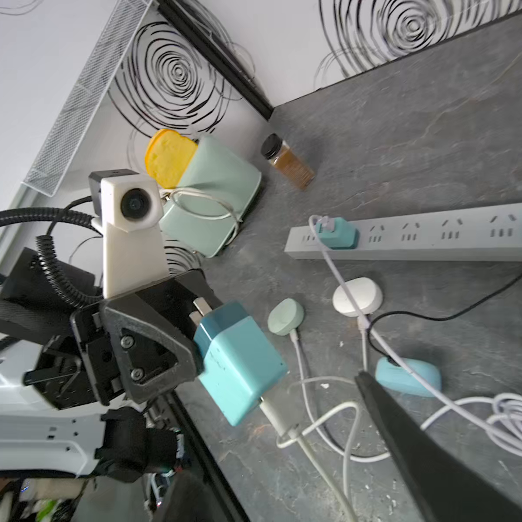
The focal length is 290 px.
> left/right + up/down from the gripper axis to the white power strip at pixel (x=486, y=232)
0.227m to the right, 0.023m down
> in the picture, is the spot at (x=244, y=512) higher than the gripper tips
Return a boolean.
false
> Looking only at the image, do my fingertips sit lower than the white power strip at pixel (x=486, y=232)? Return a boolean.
true
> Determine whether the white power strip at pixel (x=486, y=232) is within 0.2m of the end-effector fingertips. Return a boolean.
false
